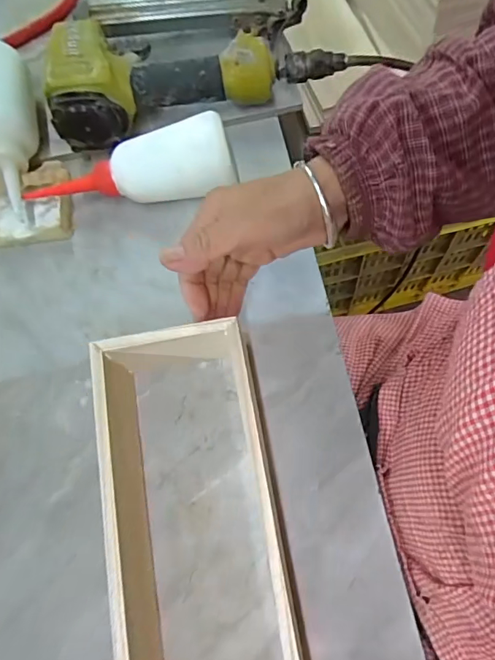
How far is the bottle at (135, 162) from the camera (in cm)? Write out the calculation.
Endpoints: (25, 200), (224, 127)
Physical size ≈ 18.2 cm
Size in pixels = √((224 − 25)² + (200 − 127)²) = 212 px
Focal length ≈ 440 px
Depth = focal length × physical size / size in pixels = 440 × 18.2 / 212 = 37.8 cm
